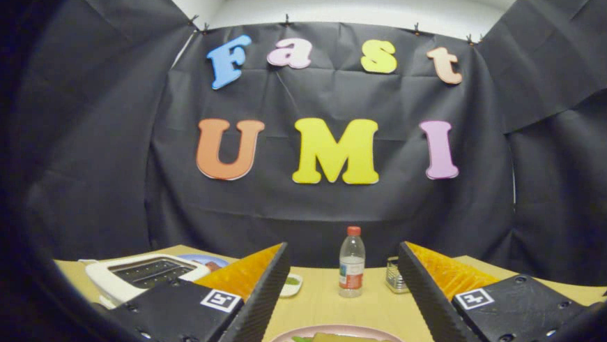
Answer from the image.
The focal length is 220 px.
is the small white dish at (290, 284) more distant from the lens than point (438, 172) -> nope
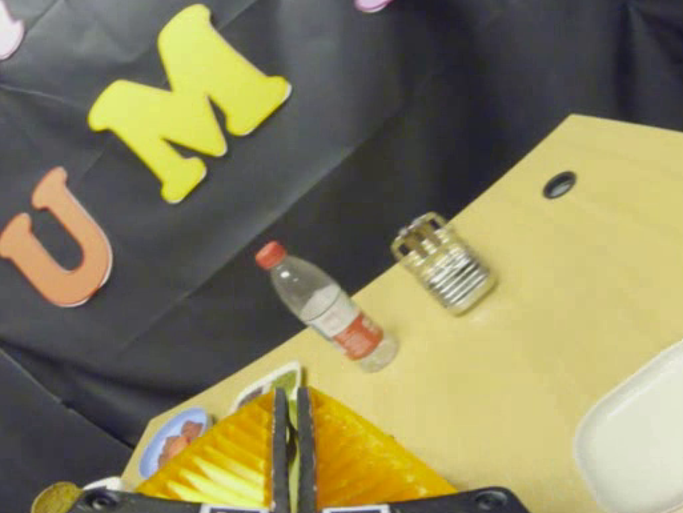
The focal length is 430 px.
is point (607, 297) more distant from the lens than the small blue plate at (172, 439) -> nope
